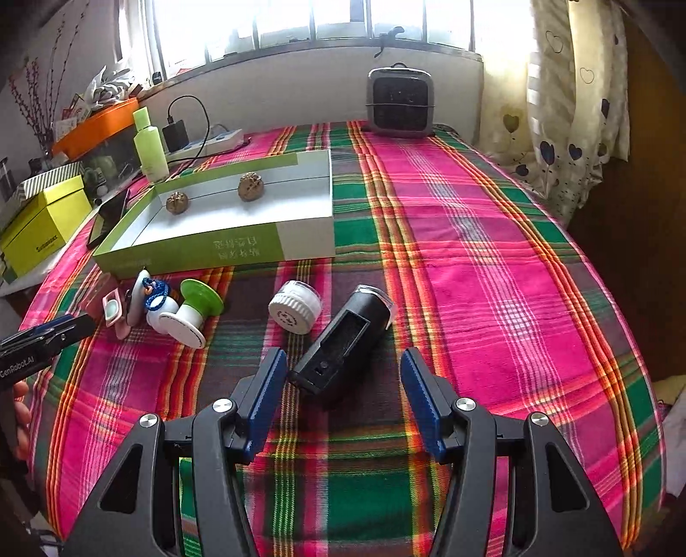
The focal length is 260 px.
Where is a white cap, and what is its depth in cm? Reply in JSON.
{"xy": [295, 306], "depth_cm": 13.5}
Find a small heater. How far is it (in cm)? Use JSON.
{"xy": [401, 102], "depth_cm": 35.7}
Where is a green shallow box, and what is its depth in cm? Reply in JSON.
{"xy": [193, 253], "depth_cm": 18.2}
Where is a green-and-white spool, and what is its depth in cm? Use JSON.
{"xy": [193, 312], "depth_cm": 14.0}
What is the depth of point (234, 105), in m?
0.52
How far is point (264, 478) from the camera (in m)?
0.10
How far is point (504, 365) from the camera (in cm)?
12.4
